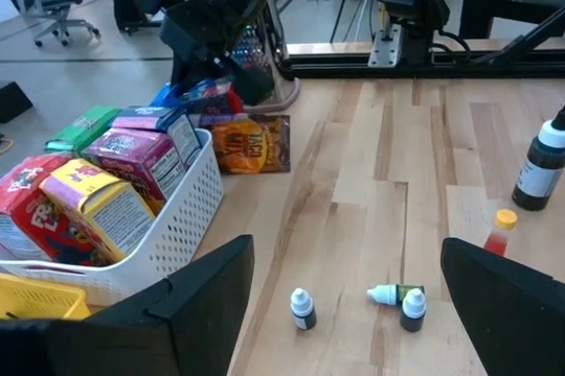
sideways move needed to align with the tall dark bottle at (550, 149)? (Unit: inches) -> Approximately 8.0 inches to the right.
Along the direction of approach, how far does the tall dark bottle at (550, 149) lie ahead of the tips? (Unit: inches) -> Approx. 8.2 inches.
